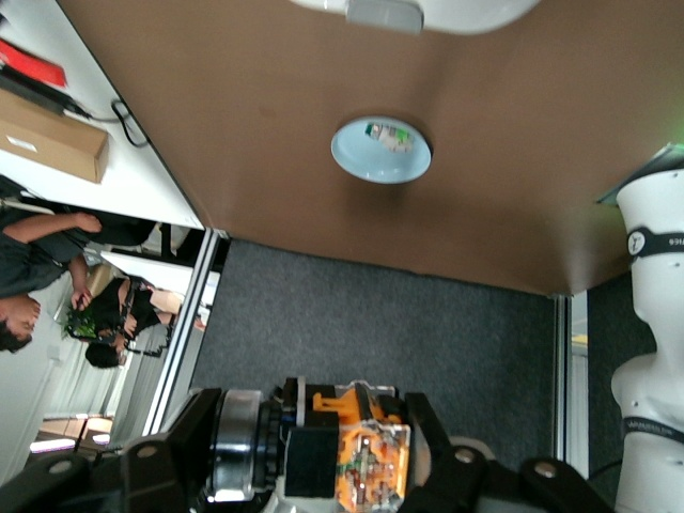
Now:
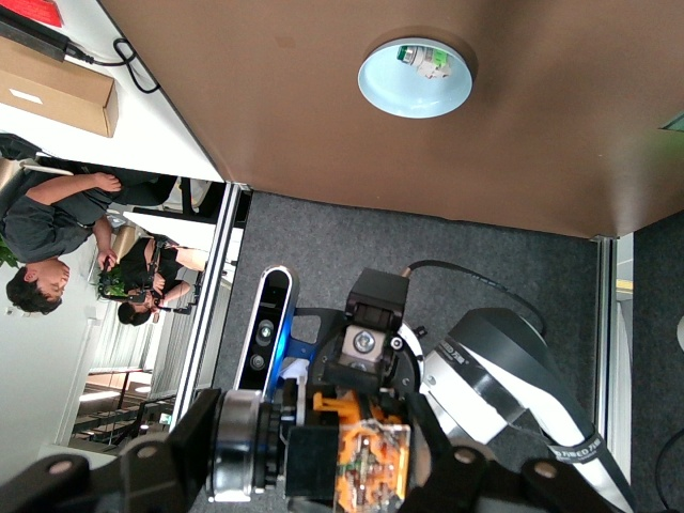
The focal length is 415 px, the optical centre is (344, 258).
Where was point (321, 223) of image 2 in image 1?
[295, 272]
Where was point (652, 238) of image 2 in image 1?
[602, 297]
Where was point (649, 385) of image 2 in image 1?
[603, 438]
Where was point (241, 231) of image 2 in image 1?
[217, 275]
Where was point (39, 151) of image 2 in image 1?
[23, 190]
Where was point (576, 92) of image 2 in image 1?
[521, 168]
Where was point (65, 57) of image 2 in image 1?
[65, 112]
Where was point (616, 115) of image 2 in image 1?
[556, 189]
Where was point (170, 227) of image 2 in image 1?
[147, 268]
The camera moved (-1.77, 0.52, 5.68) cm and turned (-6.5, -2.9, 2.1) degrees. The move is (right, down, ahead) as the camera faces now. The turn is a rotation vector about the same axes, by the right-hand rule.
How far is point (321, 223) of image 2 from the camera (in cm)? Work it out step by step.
In image 1: (295, 272)
Lens distortion: small
Corrected for the turn = (295, 272) rotated by (6.5, 2.9, -2.1) degrees = (316, 226)
Disparity in x = 316 − 321 = -5 px, too small to triangulate
Estimated depth ≈ 131.4 cm
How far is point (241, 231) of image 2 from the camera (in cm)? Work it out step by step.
In image 1: (217, 275)
Lens distortion: small
Corrected for the turn = (217, 275) rotated by (6.5, 2.9, -2.1) degrees = (239, 232)
Disparity in x = 239 − 241 = -2 px, too small to triangulate
Estimated depth ≈ 131.6 cm
